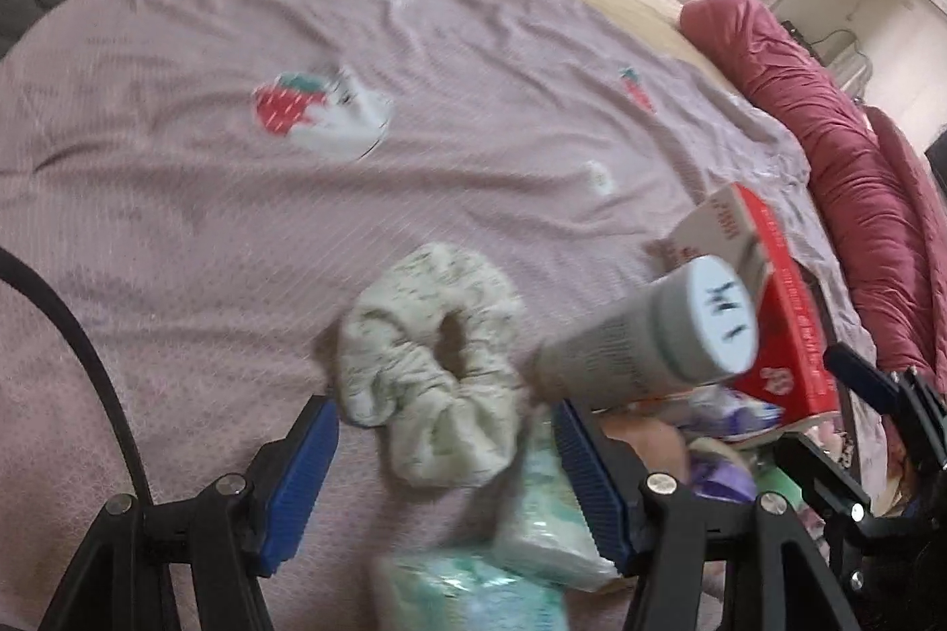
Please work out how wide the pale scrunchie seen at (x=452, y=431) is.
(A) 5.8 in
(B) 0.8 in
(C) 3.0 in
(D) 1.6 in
C

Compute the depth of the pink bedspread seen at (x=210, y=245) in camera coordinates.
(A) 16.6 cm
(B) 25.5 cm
A

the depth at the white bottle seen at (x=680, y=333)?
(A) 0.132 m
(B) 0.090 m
A

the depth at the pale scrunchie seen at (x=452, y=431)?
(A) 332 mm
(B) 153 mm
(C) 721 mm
B

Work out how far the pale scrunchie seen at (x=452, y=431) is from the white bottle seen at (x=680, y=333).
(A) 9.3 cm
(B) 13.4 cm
A

